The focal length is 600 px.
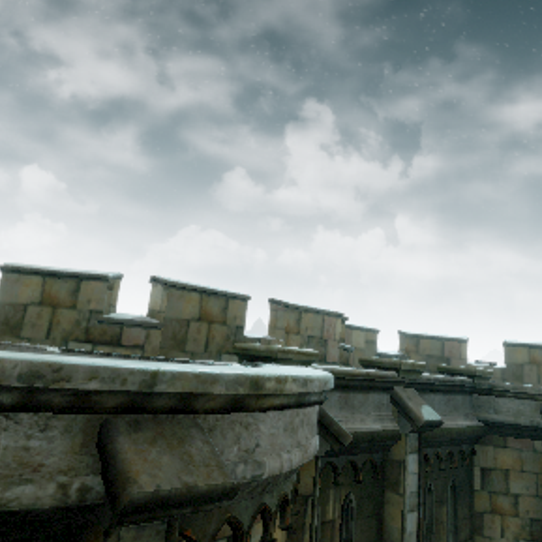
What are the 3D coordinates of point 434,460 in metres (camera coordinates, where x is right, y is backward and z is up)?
(3.31, -13.11, -3.67)

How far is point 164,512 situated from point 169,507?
12 centimetres

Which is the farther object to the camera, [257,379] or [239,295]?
[239,295]

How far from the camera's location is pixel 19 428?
3.88 m

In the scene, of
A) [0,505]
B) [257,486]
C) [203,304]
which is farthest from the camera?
[203,304]

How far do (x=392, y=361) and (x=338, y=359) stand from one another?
5.06 meters

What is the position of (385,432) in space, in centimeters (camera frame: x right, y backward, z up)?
(200, -1123, -269)

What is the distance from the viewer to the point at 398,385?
11860 millimetres

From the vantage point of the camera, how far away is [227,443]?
5.05m

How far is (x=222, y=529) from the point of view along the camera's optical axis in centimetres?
545

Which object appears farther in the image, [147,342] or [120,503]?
[147,342]

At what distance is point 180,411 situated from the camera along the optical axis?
4524 millimetres

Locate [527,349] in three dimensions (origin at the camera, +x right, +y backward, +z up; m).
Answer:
(9.18, -22.30, -2.65)

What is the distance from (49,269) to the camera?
1245 cm

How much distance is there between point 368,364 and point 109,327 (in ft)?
16.5

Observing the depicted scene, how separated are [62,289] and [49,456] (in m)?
8.87

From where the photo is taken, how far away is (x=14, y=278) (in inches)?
486

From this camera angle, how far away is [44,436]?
3961 mm

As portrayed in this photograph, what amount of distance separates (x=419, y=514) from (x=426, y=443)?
136 cm

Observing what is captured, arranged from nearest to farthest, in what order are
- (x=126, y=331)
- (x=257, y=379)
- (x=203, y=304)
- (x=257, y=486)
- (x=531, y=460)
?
(x=257, y=379) → (x=257, y=486) → (x=126, y=331) → (x=203, y=304) → (x=531, y=460)

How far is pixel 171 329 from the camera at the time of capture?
12.6m

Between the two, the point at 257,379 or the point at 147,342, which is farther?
the point at 147,342

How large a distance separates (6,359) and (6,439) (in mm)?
487
